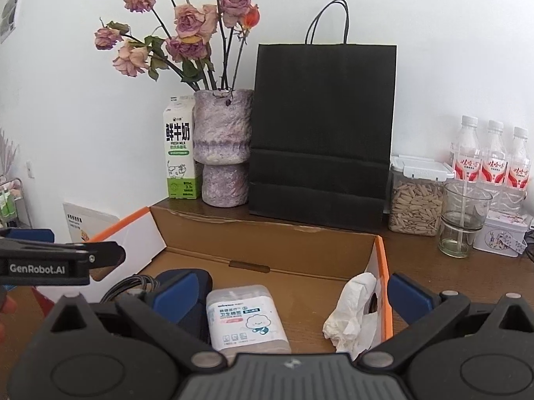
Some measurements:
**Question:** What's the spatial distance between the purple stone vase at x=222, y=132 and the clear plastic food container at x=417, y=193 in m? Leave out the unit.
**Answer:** 0.373

